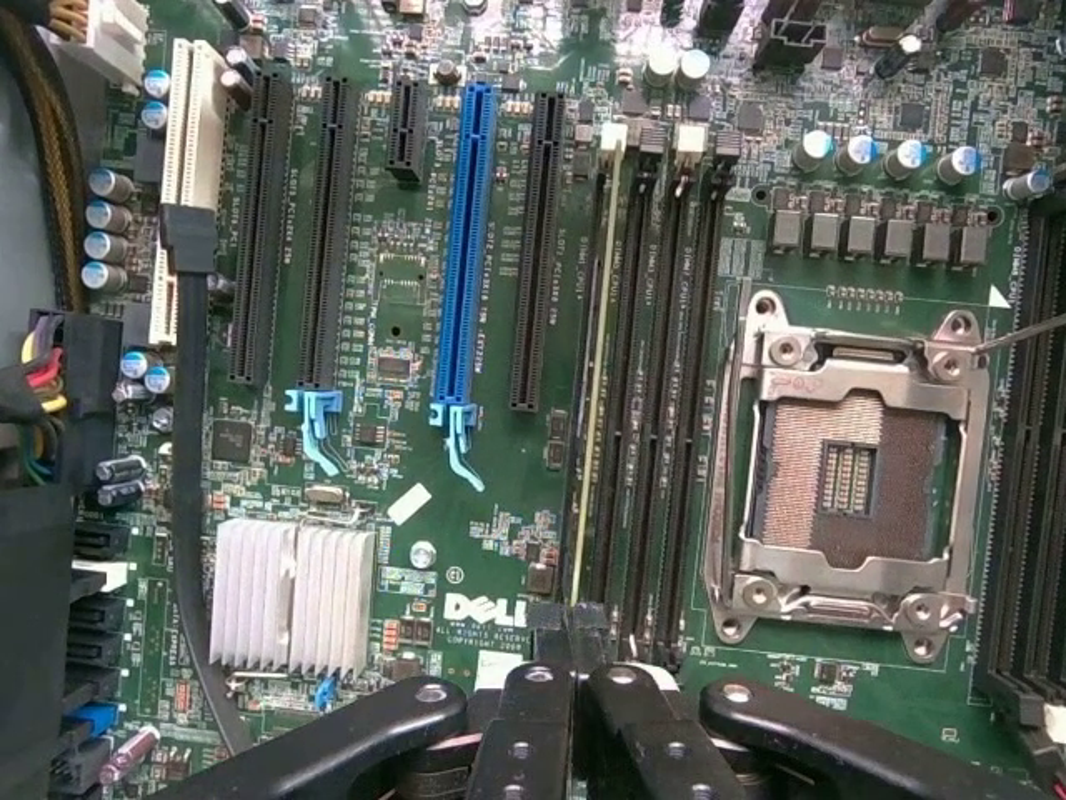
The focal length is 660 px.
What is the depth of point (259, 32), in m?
0.194
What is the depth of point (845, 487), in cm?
18.8
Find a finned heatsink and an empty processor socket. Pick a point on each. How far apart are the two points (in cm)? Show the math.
Finned heatsink: at (292, 594), depth ≈ 19.0 cm
Empty processor socket: at (850, 475), depth ≈ 18.8 cm
Offset in the image plane ≈ 16.5 cm
Depth offset = 19.0 - 18.8 = 0.2 cm
Total distance = √(offset in the image plane² + depth offset²) = √(16.5² + 0.2²) = 16.5 cm
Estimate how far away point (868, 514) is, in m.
0.188
